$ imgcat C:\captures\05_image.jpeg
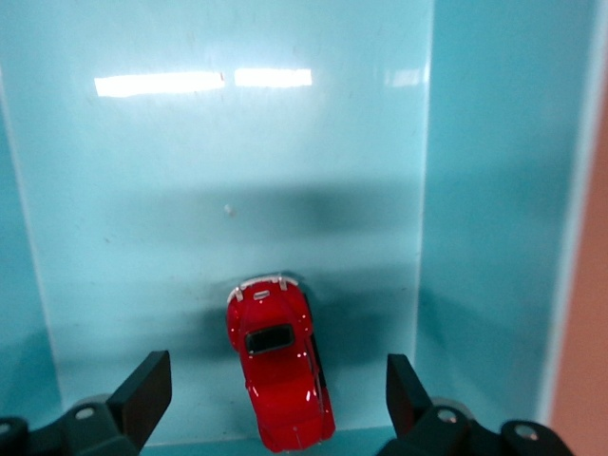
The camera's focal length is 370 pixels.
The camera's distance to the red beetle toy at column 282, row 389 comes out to 190 millimetres.
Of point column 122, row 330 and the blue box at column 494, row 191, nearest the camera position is the blue box at column 494, row 191.
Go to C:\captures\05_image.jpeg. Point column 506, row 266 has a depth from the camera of 149 millimetres.
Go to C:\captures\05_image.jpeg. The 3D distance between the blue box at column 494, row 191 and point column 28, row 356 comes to 246 millimetres.
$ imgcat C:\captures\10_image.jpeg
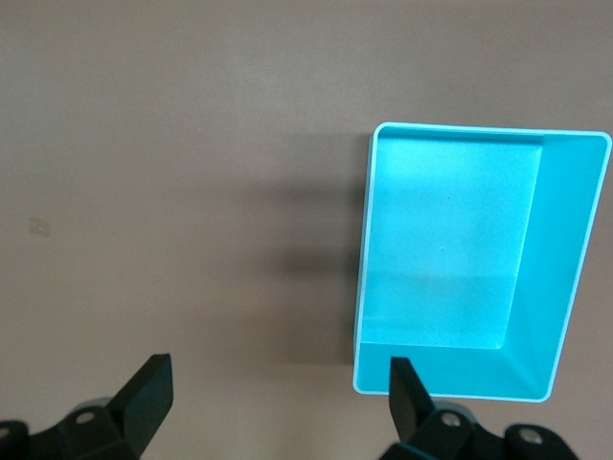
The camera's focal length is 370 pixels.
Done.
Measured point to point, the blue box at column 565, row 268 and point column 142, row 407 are 470 millimetres apart.
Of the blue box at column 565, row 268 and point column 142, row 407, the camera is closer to point column 142, row 407.
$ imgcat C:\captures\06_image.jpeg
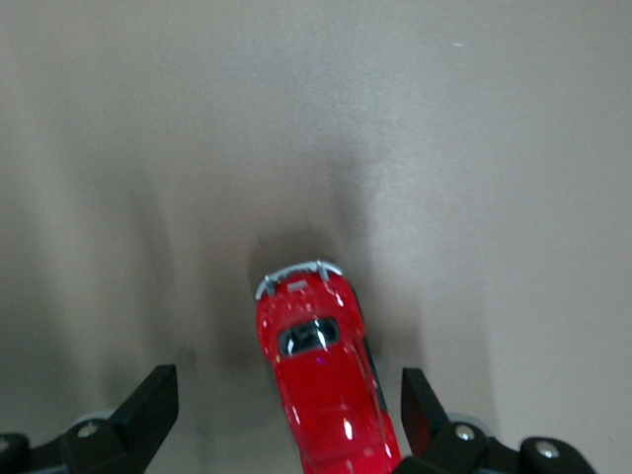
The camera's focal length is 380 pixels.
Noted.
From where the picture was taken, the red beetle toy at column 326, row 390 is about 150 millimetres away.
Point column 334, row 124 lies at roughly 173 millimetres from the camera.
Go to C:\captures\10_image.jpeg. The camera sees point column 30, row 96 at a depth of 474 millimetres.
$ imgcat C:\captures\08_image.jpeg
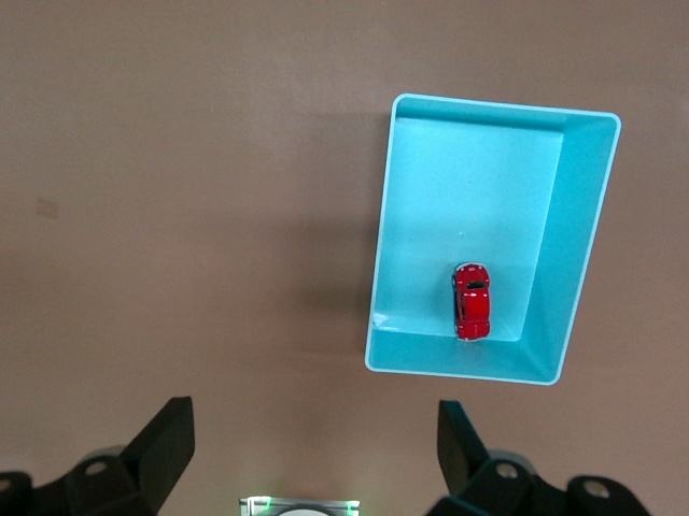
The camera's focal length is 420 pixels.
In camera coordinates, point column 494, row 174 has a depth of 548 millimetres.
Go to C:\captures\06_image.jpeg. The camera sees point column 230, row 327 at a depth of 184 millimetres.
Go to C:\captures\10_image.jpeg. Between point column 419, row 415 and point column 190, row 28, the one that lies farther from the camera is point column 190, row 28.
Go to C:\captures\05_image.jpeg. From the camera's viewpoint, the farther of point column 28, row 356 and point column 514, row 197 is point column 28, row 356.
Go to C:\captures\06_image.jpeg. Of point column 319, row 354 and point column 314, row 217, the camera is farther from point column 314, row 217.
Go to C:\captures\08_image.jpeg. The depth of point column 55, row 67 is 521 millimetres.
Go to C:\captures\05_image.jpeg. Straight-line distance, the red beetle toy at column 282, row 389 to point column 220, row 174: 119 millimetres.
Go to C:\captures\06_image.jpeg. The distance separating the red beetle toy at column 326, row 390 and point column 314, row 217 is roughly 75 millimetres.
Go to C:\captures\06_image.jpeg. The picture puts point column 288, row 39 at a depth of 168 millimetres.
